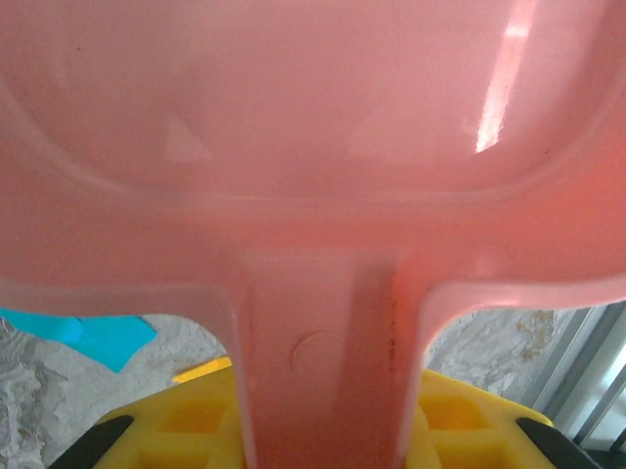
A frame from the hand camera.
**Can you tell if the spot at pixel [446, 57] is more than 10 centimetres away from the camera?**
no

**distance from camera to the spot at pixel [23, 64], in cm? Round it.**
Approximately 7 centimetres.

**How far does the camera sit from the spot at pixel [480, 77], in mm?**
About 73 millimetres.

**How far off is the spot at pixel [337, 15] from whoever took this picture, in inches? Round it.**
3 inches or so.

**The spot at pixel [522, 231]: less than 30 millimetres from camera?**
no

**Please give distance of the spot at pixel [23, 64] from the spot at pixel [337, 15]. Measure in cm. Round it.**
Around 6 centimetres.

